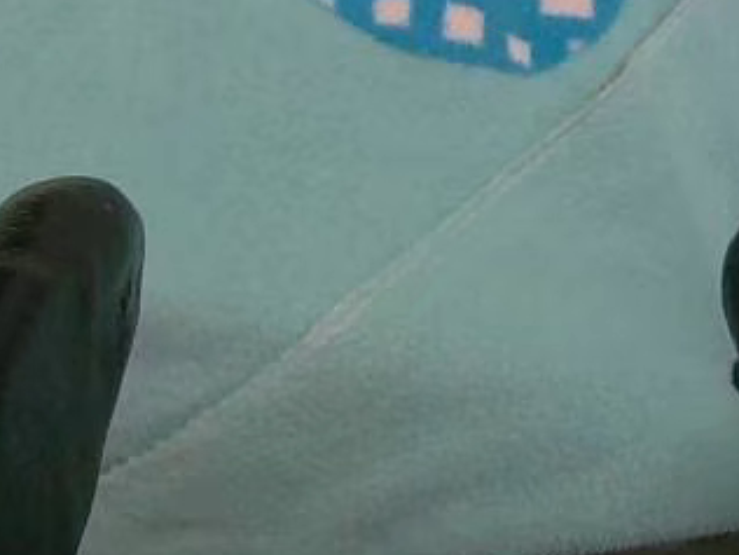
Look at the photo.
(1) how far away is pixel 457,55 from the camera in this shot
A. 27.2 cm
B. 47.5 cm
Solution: A.
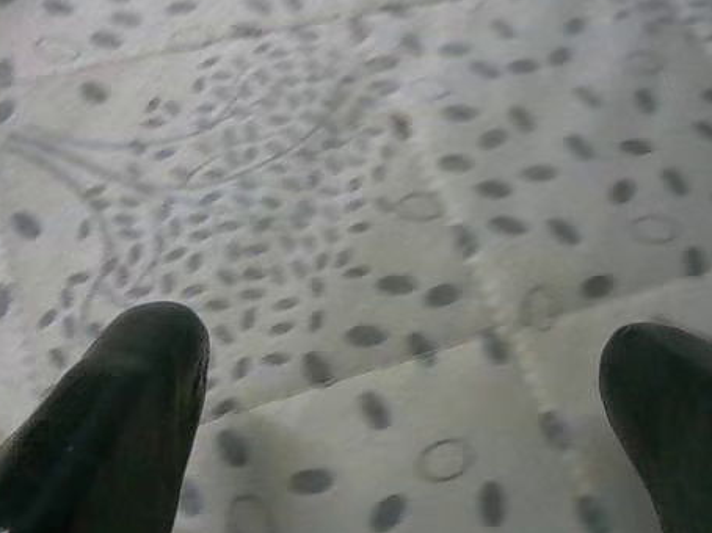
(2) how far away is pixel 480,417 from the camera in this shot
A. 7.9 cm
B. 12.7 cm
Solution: B.
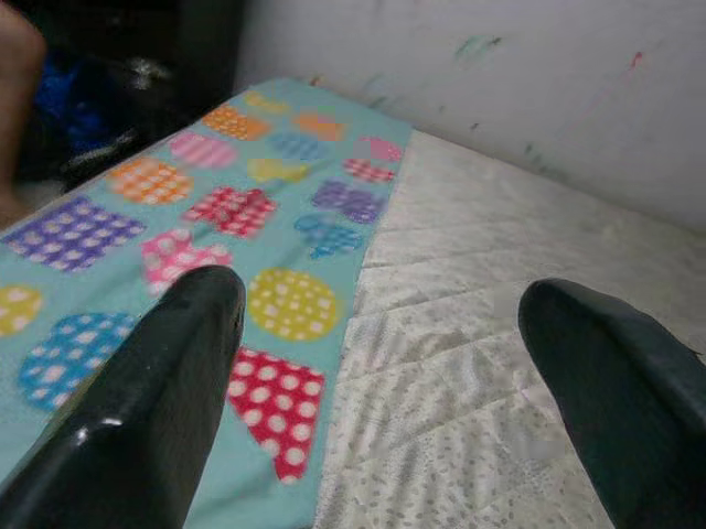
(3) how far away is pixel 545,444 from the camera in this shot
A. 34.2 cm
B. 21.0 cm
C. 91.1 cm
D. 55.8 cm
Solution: D.
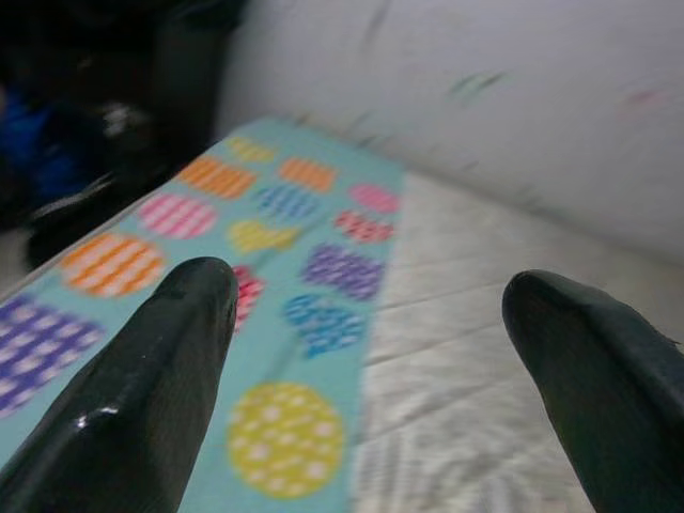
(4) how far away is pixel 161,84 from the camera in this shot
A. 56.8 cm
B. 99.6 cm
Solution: B.
